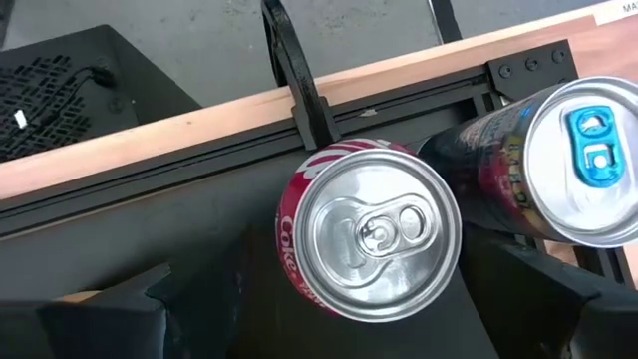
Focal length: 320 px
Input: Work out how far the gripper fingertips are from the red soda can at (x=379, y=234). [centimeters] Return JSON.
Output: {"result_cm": 1.6}
